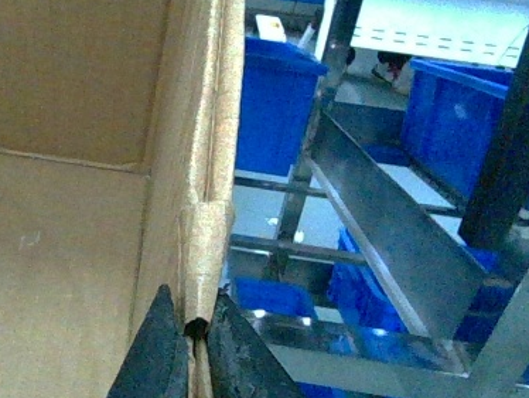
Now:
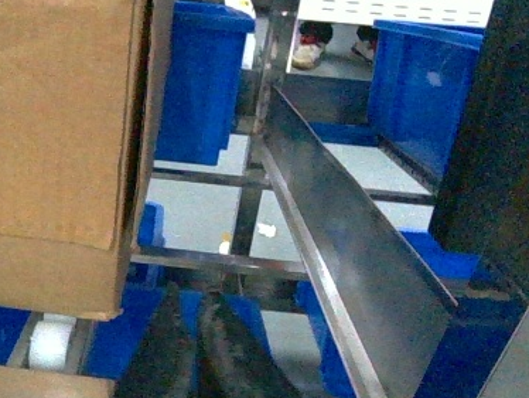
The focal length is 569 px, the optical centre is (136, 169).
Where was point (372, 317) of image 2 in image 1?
[421, 291]
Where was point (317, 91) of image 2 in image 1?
[359, 117]
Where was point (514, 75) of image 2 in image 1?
[528, 123]
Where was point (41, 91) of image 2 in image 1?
hidden
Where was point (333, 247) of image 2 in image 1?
[385, 243]
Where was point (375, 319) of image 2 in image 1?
[423, 292]
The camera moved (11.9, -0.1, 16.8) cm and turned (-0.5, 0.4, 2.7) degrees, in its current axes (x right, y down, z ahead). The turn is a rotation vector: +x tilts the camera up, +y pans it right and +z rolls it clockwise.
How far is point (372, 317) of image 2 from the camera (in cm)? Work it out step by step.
Match in image 1: (421, 291)
Lens distortion: small
Corrected for the turn = (421, 291) rotated by (0.5, -0.4, -2.7) degrees = (421, 272)
Parallax in x = 421 - 372 = 49 px
Pixels from centre = 421 - 136 = 285 px
Depth = (focal length * move right - pixels from centre * move ahead) / parallax = (569 * 11.9 - 285 * 16.8) / 49 = (6771.1 - 4788) / 49 = 1983.1 / 49 = 40.5 cm
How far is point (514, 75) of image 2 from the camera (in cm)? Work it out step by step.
Match in image 1: (528, 123)
Lens distortion: small
Corrected for the turn = (528, 123) rotated by (0.5, -0.4, -2.7) degrees = (520, 100)
Parallax in y = 100 - 75 = 25 px
Pixels from centre = 100 - 169 = -69 px
Depth = (focal length * move down - pixels from centre * move ahead) / parallax = (569 * (-0.1) - (-69) * 16.8) / 25 = (-56.9 - (-1159.2)) / 25 = 1102.3 / 25 = 44.1 cm
